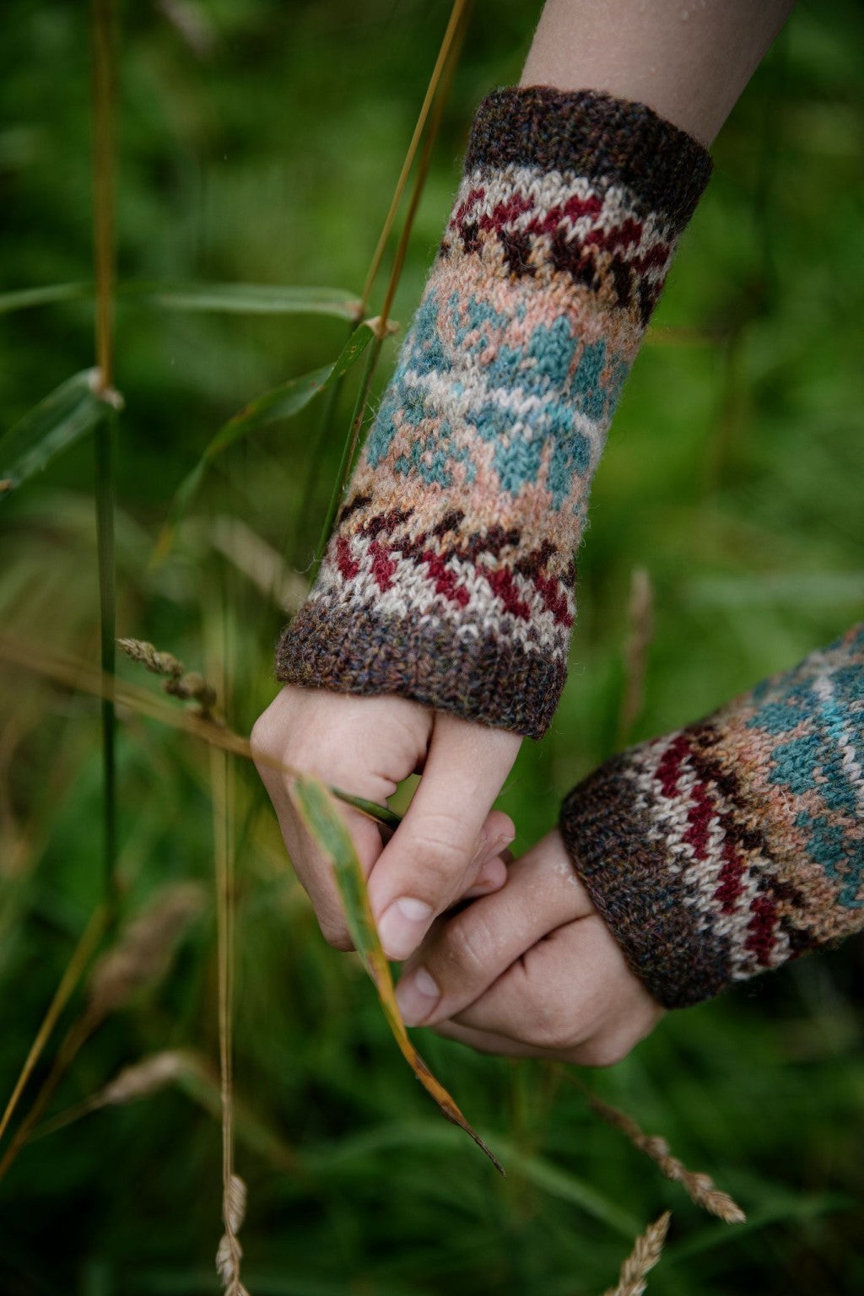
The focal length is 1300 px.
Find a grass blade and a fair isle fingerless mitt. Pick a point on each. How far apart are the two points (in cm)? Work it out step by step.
Grass blade: pixel (367, 935), depth ≈ 35.1 cm
Fair isle fingerless mitt: pixel (499, 413), depth ≈ 38.8 cm
Offset across the image ≈ 15.2 cm
Depth offset = 38.8 - 35.1 = 3.7 cm
Distance = √(offset across the image² + depth offset²) = √(15.2² + 3.7²) = 15.6 cm
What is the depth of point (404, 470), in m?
0.400
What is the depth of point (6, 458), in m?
0.396
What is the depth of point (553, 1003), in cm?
43.8
